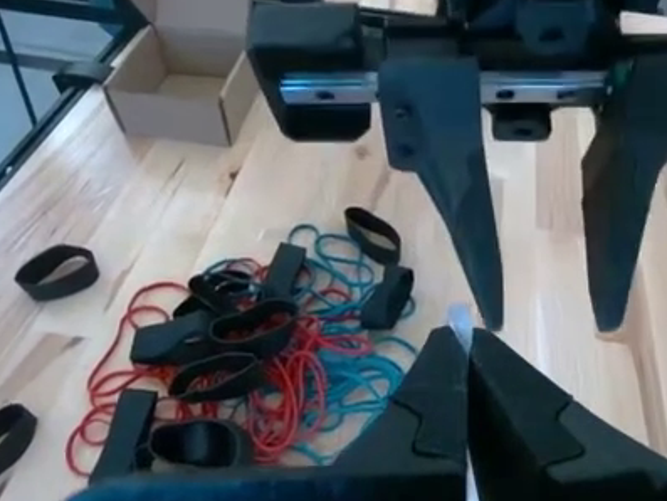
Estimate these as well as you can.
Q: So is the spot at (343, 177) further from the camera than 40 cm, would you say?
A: yes
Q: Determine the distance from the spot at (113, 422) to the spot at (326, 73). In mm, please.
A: 258
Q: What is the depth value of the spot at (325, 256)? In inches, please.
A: 17.0
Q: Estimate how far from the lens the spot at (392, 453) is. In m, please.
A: 0.059
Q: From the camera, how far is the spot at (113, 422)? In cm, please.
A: 33.8
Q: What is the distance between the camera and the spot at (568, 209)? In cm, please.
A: 45.5
